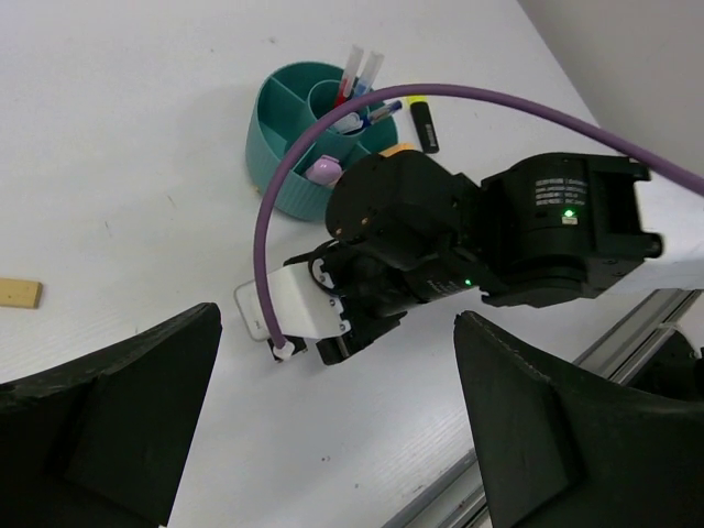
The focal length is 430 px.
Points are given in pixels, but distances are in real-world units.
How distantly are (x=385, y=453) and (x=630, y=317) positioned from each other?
1.486 feet

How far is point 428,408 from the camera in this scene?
469 millimetres

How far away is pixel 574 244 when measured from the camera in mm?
219

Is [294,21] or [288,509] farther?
[294,21]

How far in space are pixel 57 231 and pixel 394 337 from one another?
1.134ft

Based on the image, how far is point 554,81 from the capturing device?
0.760 meters

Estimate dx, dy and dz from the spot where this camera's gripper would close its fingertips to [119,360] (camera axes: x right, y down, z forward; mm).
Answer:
(-44, 3, -56)

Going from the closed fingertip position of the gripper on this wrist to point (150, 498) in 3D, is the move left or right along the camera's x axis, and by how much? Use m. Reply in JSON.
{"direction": "left", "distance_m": 0.042}

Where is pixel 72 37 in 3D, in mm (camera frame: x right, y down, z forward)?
(-296, -243, 452)

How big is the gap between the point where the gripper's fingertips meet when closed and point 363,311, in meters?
0.192

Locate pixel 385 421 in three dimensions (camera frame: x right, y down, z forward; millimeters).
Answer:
(35, 159, 447)

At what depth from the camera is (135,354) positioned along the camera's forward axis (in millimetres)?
97

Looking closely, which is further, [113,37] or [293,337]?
[113,37]

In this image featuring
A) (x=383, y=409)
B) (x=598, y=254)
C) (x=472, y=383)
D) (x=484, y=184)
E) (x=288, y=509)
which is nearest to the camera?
(x=472, y=383)

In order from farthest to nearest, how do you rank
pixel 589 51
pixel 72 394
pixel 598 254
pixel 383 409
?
pixel 589 51 → pixel 383 409 → pixel 598 254 → pixel 72 394

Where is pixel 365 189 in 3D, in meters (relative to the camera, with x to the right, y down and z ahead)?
(0.008, -0.044, 0.243)

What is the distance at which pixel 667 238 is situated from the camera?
0.720 feet

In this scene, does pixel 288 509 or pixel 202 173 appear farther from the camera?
pixel 202 173

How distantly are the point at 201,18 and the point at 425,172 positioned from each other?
0.441m

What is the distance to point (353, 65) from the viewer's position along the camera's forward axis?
39.4 cm

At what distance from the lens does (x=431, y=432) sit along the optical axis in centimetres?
46.2

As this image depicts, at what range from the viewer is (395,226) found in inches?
9.34

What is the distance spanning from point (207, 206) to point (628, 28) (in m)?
0.760

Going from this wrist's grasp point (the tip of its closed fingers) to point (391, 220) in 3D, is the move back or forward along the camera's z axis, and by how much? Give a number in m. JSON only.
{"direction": "forward", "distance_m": 0.083}

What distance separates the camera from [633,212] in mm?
226

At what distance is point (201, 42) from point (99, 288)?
31.7cm

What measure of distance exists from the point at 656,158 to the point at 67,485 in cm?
29.1
